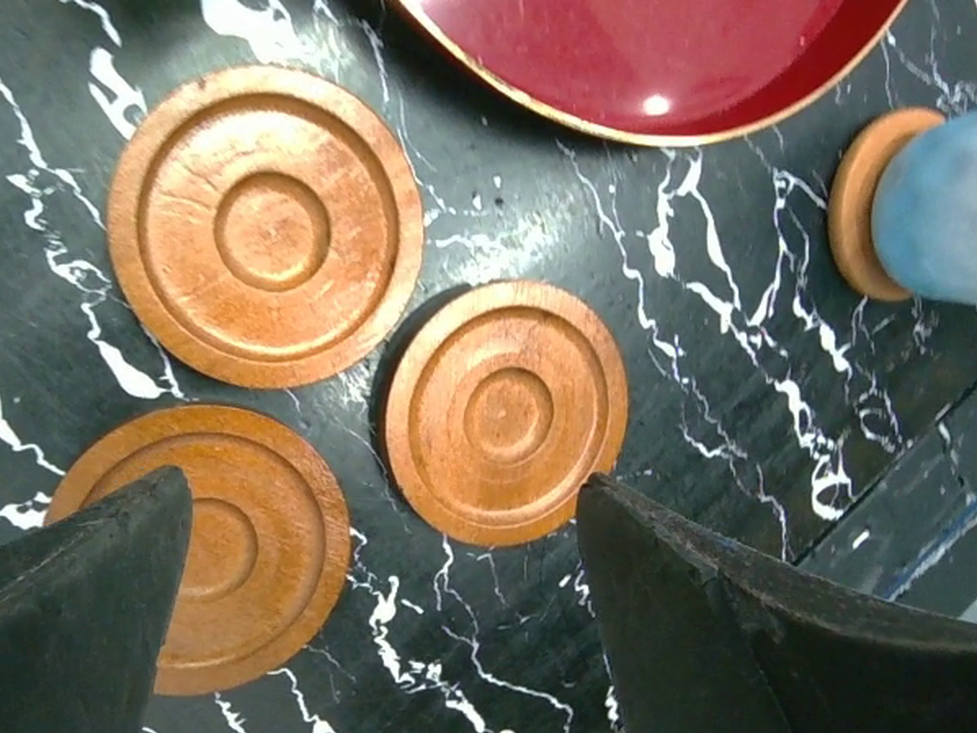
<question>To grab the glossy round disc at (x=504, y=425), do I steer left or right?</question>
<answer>right</answer>
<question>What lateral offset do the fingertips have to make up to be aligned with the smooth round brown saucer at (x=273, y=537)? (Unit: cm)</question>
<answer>left 4.2 cm</answer>
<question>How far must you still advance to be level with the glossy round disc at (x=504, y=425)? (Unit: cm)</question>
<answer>approx. 9.8 cm</answer>
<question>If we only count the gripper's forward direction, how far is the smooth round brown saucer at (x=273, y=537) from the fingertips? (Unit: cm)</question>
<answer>approx. 4.7 cm</answer>
